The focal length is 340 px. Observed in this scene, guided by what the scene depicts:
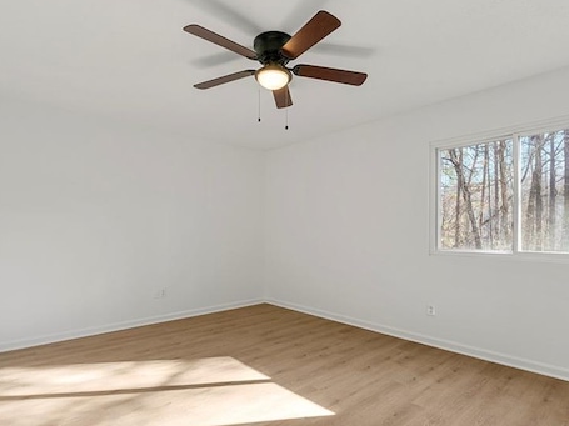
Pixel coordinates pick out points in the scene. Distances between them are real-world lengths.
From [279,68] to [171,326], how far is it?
130 inches

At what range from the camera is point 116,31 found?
230 cm

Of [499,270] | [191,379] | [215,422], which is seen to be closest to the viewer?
[215,422]

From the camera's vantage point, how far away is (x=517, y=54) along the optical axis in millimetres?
2707

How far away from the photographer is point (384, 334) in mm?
3927

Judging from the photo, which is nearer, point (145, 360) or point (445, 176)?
point (145, 360)

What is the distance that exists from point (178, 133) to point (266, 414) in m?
3.69

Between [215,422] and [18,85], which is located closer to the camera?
[215,422]

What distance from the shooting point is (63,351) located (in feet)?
10.6

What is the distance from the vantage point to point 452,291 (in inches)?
138

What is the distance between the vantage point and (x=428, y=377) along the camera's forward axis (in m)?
2.79

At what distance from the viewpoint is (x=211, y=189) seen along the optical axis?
506 centimetres

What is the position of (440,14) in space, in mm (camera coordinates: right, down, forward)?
(951, -1210, 2211)

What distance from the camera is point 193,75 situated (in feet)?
9.63

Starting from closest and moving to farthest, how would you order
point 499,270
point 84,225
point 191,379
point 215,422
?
point 215,422, point 191,379, point 499,270, point 84,225

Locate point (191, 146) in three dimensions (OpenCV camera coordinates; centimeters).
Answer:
(-132, -92, 484)

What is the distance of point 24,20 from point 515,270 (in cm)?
419

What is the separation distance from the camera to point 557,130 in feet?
9.97

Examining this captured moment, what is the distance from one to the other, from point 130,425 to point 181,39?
255 cm

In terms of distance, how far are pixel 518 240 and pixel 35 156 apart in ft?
15.8

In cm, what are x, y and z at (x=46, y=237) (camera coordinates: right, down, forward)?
(-257, 27, 358)

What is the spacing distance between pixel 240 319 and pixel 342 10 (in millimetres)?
3678

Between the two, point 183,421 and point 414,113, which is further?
point 414,113
